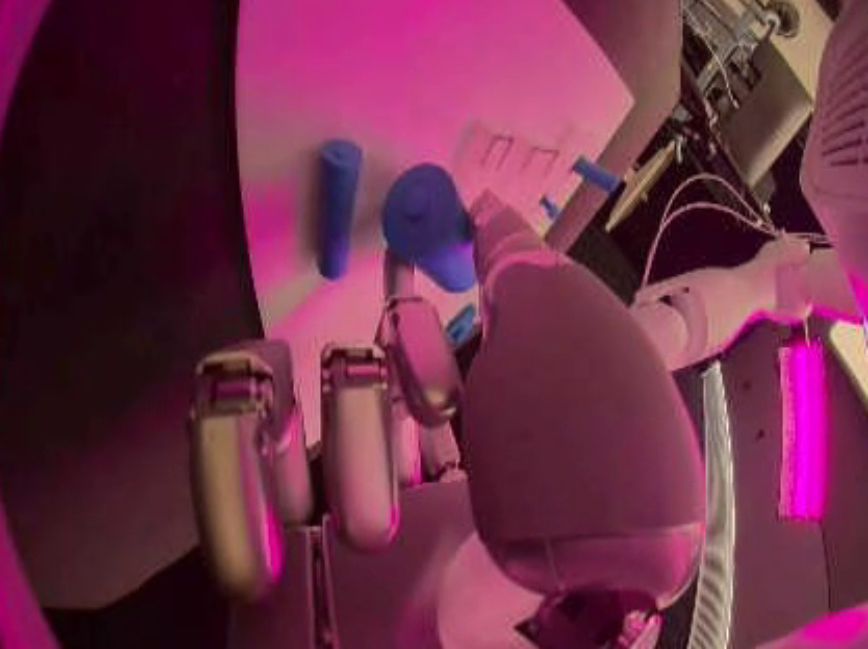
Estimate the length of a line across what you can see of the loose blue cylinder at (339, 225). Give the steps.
Physical size ≈ 4.6 cm
Endpoints: (339, 140), (339, 275)
Size in the image = 275 - 140 = 135 px
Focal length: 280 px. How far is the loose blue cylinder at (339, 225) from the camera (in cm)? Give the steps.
Distance = focal length · physical size / size in the image = 280 · 4.6 / 135 = 9.5 cm
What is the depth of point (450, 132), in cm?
12.8
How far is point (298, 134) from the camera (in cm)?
7.5
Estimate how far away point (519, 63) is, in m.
0.12
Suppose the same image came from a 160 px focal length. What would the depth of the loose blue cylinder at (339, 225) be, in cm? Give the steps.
Distance = focal length · physical size / size in the image = 160 · 4.6 / 135 = 5.5 cm
